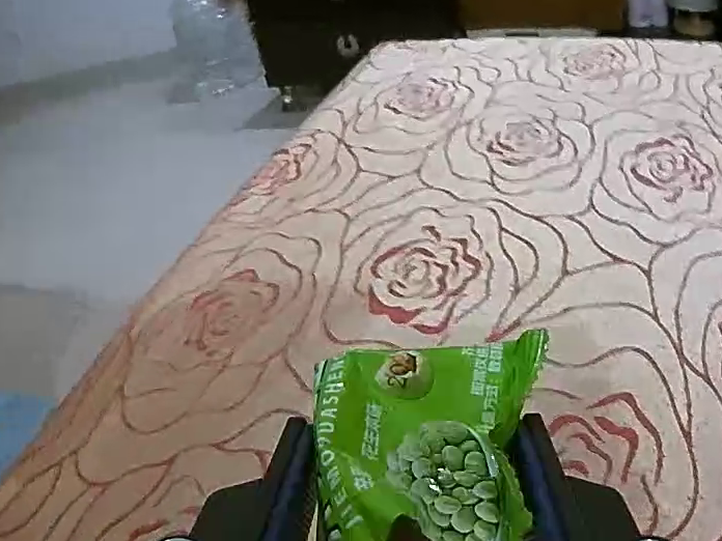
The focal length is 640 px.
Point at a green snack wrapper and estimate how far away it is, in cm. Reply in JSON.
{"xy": [422, 509], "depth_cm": 9.6}
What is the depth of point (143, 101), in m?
1.967
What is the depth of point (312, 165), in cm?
42.7
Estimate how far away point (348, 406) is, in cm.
11.6
